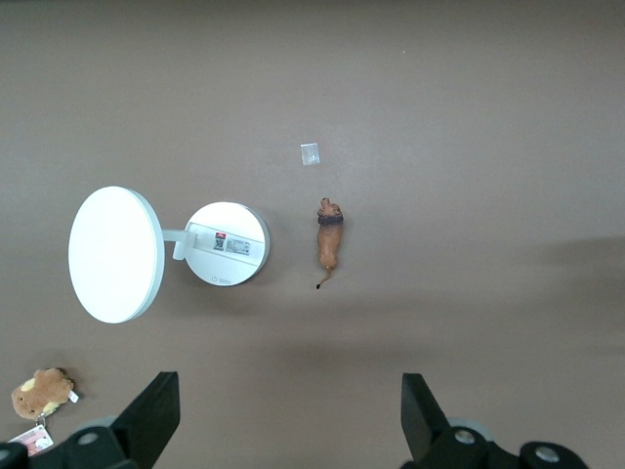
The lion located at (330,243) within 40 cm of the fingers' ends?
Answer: Yes
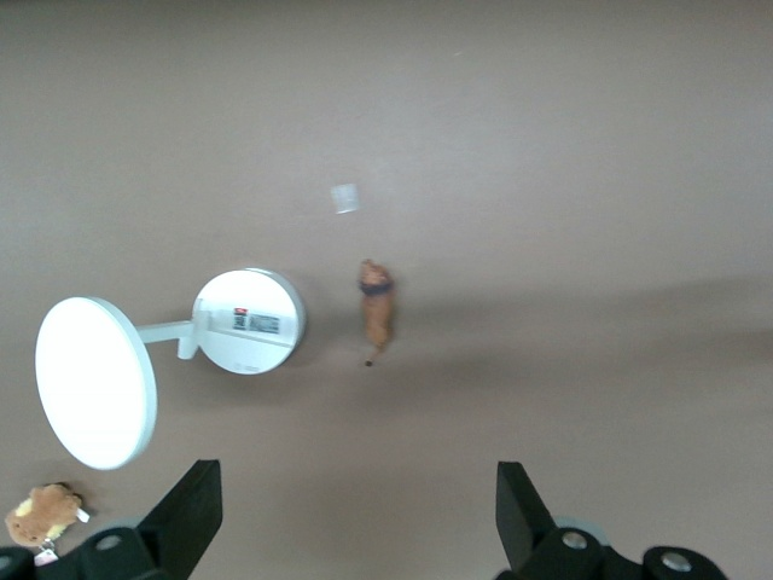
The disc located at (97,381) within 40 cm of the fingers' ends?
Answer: Yes
